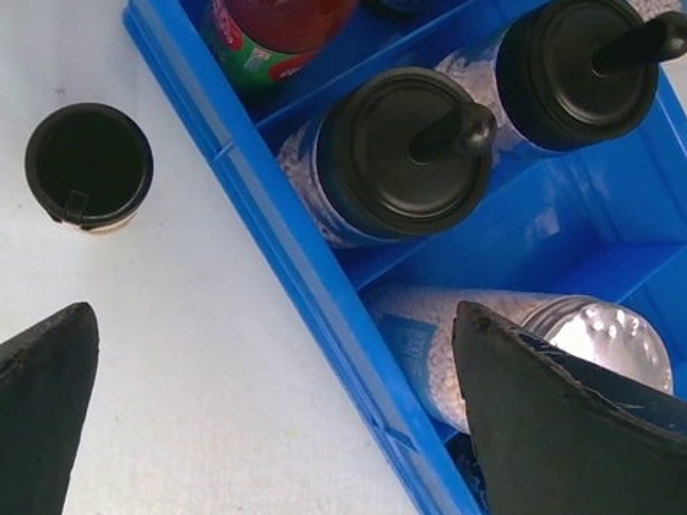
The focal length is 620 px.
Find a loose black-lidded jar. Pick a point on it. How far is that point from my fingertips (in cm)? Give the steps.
Where the fingertips would meet: at (274, 319), depth: about 14.9 cm
Loose black-lidded jar: at (88, 167), depth: about 20.4 cm
Ahead = object depth - fingertip depth = 20.4 - 14.9 = 5.5 cm
Right of the fingertips: about -6.1 cm
Down from the fingertips: about -4.3 cm
Straight-line distance = sqrt(ahead^2 + right^2 + down^2) = sqrt(5.5^2 + (-6.1)^2 + (-4.3)^2) = 9.3 cm
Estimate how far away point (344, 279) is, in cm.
24.6
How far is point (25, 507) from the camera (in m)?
0.106
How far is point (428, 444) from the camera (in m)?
0.253
